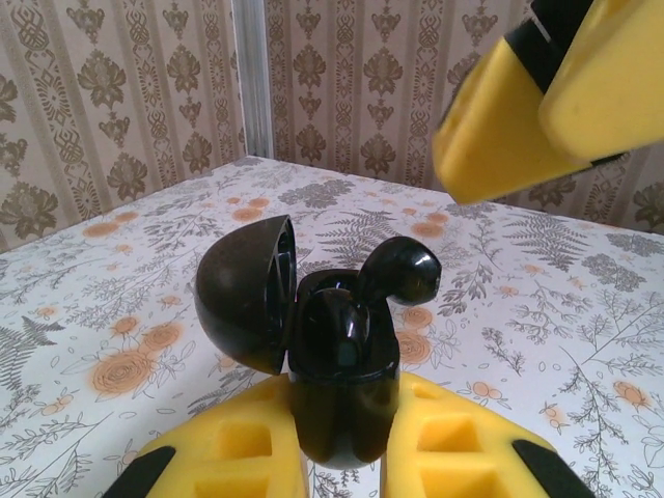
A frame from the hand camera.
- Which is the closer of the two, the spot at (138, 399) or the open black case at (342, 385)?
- The open black case at (342, 385)
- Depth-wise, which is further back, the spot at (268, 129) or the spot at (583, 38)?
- The spot at (268, 129)
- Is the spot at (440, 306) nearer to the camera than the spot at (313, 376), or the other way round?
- The spot at (313, 376)
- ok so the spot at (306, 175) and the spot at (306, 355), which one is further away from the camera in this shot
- The spot at (306, 175)
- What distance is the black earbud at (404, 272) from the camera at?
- 8.2 centimetres
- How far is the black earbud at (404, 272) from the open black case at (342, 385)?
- 2.8 centimetres
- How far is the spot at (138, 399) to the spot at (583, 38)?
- 31.1 centimetres
